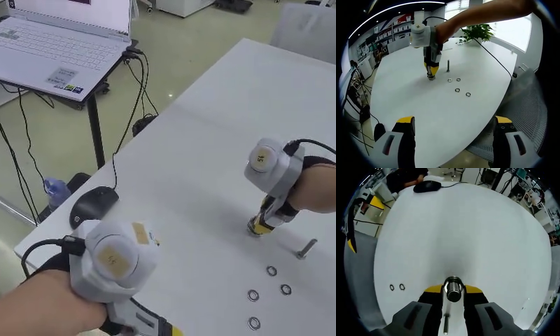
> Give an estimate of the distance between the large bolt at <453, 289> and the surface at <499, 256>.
~5.4in.
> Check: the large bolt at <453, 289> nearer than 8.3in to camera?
Yep.
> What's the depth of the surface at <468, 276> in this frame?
~5.8in.
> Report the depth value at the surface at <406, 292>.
~5.6in.
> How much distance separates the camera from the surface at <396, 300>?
~5.4in.
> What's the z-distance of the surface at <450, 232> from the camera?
~6.4in.
